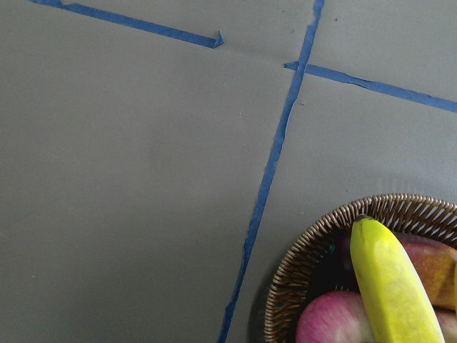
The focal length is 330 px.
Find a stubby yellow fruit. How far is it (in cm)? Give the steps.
Pixel: (400, 312)
Opposite edges: (360, 292), (417, 274)
Span in pixels = √((417 − 360)² + (292 − 274)²) = 60 px
Real span ≈ 4.1 cm
Depth = focal length × real span / span in pixels = 330 × 4.1 / 60 = 22.5 cm
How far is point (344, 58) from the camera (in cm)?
34.0
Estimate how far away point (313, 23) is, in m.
0.344
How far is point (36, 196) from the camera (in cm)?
35.1
